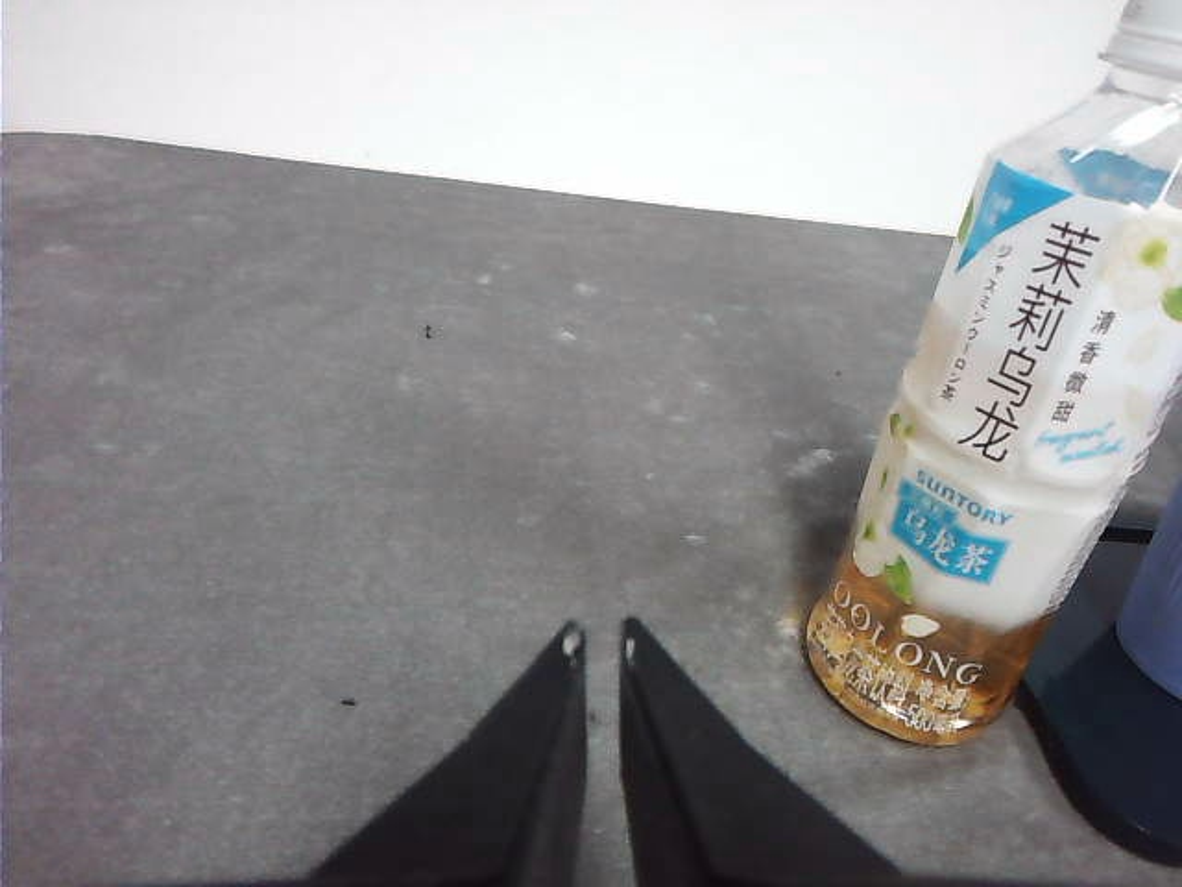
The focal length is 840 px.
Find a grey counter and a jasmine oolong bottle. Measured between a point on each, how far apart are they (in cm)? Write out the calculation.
Grey counter: pixel (372, 464), depth ≈ 34.7 cm
Jasmine oolong bottle: pixel (1007, 425), depth ≈ 19.6 cm
Difference across the image ≈ 19.0 cm
Depth difference = 34.7 - 19.6 = 15.1 cm
Straight-line distance = sqrt(difference across the image^2 + depth difference^2) = sqrt(19.0^2 + 15.1^2) = 24.3 cm
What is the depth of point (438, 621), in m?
0.280
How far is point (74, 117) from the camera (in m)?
0.633
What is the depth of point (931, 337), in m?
0.204
